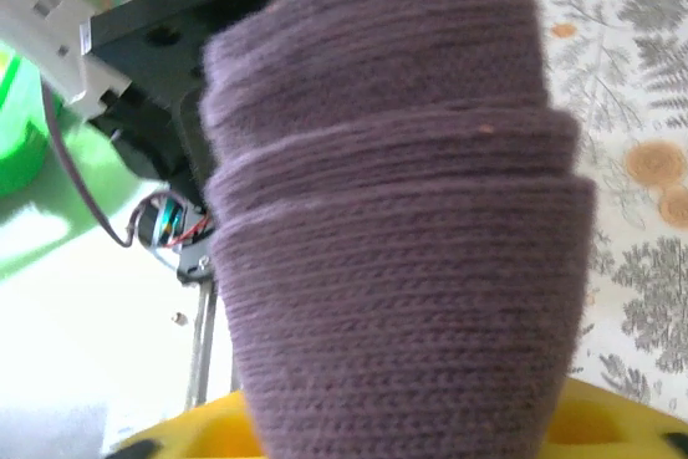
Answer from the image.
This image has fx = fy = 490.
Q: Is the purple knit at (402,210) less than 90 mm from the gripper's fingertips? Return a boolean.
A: true
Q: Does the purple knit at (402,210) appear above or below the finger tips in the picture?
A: above
